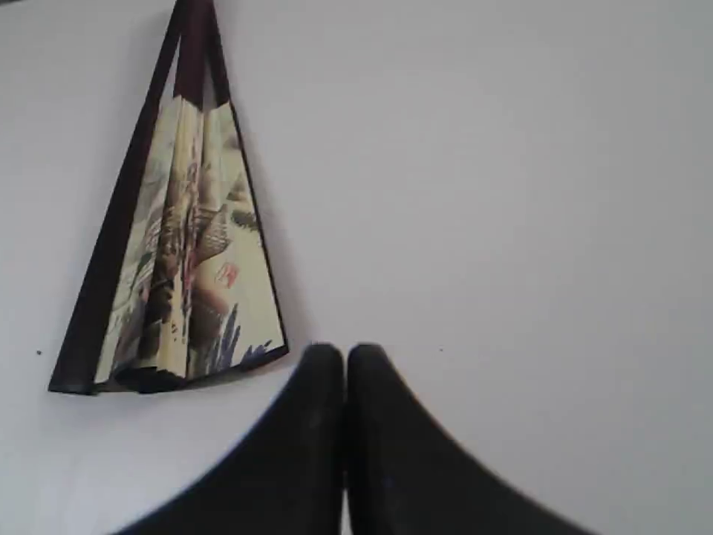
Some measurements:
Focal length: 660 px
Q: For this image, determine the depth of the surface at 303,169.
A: roughly 0.426 m
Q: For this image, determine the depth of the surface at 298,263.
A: roughly 0.391 m
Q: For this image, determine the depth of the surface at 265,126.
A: roughly 0.452 m
